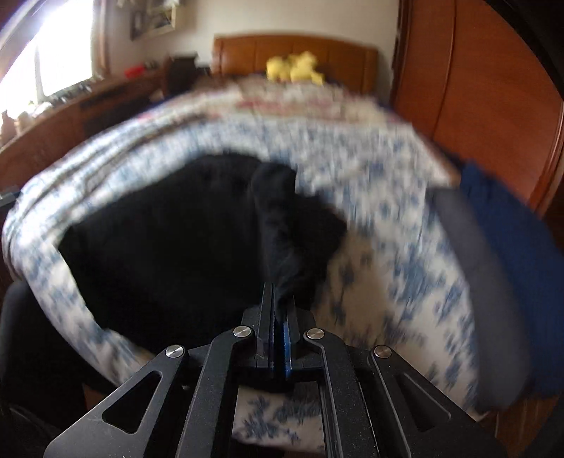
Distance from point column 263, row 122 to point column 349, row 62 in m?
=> 1.398 m
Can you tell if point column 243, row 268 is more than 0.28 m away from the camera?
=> No
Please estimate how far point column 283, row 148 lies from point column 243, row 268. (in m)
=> 0.427 m
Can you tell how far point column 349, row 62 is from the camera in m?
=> 1.330 m
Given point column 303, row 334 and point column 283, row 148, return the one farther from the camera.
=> Point column 283, row 148
